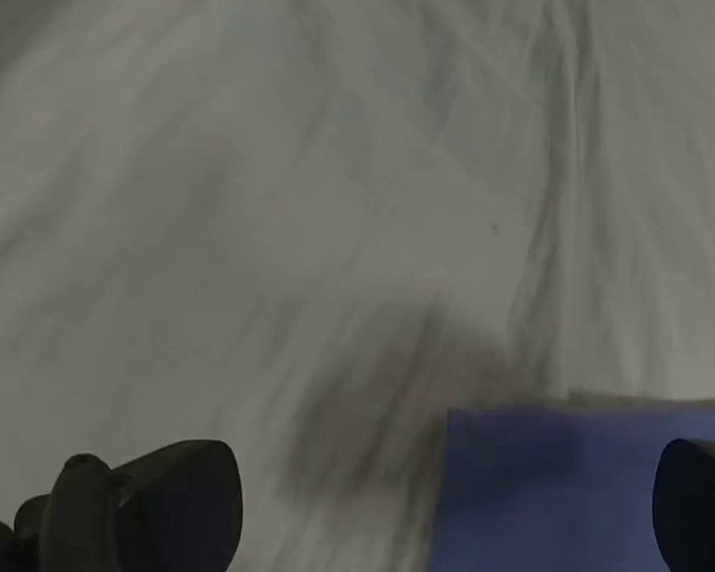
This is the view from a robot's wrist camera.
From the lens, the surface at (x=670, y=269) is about fifteen centimetres away.
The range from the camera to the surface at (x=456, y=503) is eleven centimetres.
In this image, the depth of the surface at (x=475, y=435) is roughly twelve centimetres.
